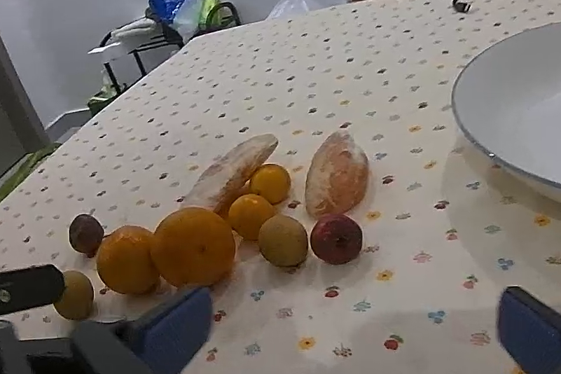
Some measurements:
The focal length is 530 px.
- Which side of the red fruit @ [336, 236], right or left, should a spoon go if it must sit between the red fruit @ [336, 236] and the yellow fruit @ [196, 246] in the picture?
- Left.
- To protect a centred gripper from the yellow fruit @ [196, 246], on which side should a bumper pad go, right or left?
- Left.
